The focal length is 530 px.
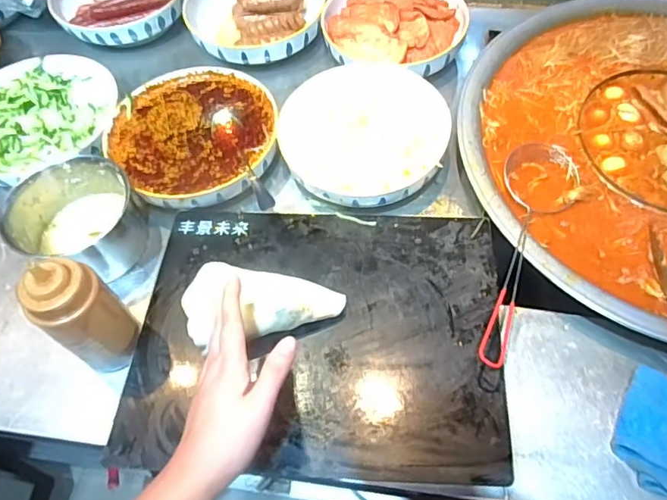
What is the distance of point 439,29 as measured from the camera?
2.644 feet

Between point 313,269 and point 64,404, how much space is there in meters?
0.311

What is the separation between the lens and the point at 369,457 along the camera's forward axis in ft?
1.757

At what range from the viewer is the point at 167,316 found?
62.2 cm

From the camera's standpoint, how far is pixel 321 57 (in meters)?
0.850

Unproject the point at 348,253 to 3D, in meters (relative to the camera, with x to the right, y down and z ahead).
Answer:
(0.020, 0.002, 0.646)

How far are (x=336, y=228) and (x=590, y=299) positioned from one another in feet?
0.992

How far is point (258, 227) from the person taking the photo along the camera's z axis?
67.1 centimetres

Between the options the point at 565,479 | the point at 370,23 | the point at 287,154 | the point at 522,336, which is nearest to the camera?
the point at 565,479

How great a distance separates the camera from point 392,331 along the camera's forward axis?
58.9cm

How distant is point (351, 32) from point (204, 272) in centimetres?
44.0

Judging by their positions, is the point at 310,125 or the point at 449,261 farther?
the point at 310,125

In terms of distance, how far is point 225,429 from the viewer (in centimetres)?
41.0

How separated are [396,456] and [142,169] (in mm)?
462

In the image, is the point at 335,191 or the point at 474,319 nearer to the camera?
the point at 474,319

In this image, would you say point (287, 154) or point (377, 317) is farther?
point (287, 154)

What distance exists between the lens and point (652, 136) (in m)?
0.674

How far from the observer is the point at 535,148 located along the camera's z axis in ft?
2.223

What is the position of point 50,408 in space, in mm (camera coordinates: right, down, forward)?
(-305, 169, 621)

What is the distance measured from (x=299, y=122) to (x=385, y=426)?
0.396m

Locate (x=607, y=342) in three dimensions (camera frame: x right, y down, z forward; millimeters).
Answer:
(310, 103, 591)

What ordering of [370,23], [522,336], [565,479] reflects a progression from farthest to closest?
[370,23]
[522,336]
[565,479]

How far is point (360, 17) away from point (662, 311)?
0.580 m
